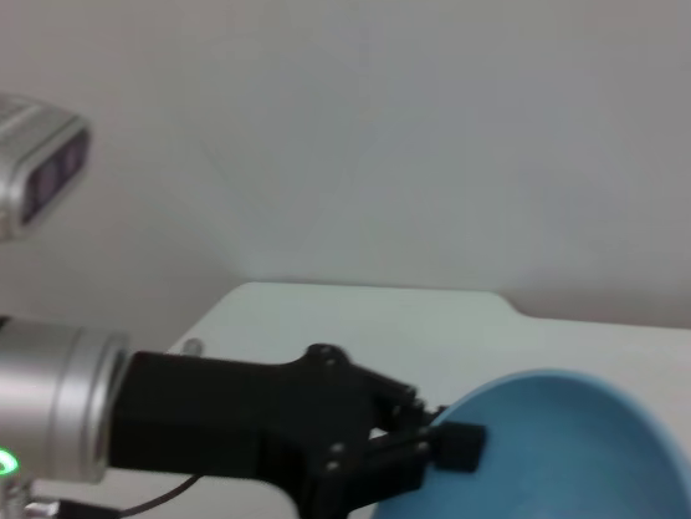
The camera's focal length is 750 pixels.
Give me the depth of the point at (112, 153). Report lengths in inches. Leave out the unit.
29.7
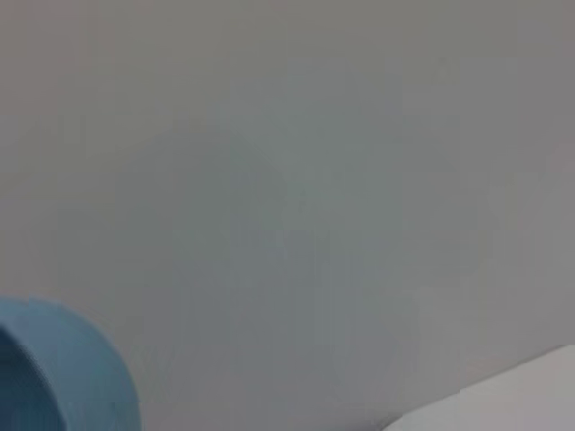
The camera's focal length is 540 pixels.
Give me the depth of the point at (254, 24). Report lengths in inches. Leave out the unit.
17.2
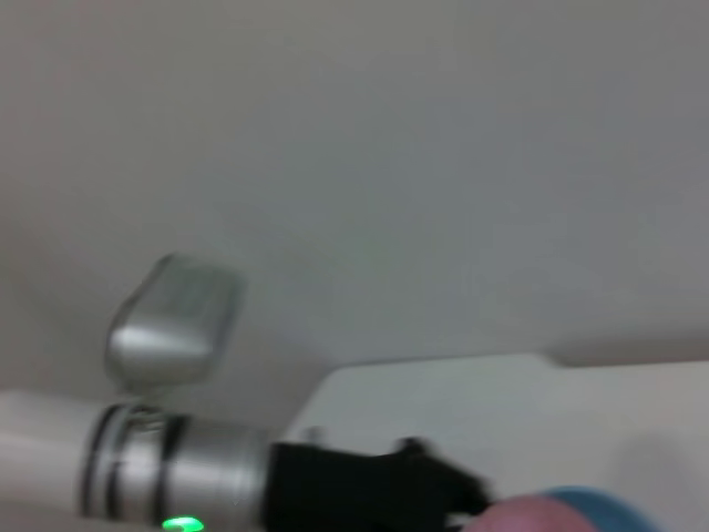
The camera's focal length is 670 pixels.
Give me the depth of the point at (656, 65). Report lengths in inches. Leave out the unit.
15.0
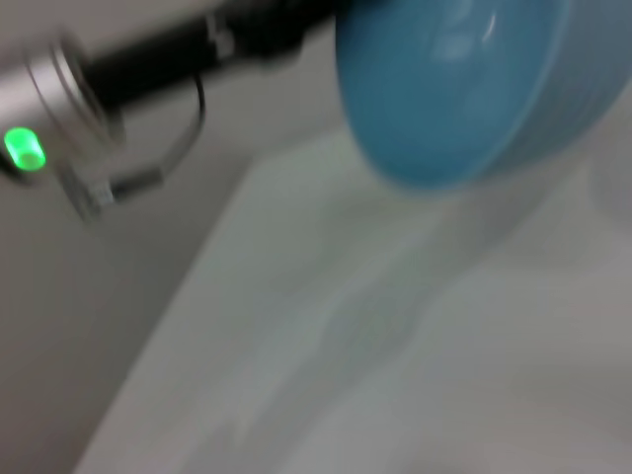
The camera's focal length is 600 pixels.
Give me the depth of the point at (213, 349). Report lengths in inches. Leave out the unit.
21.8
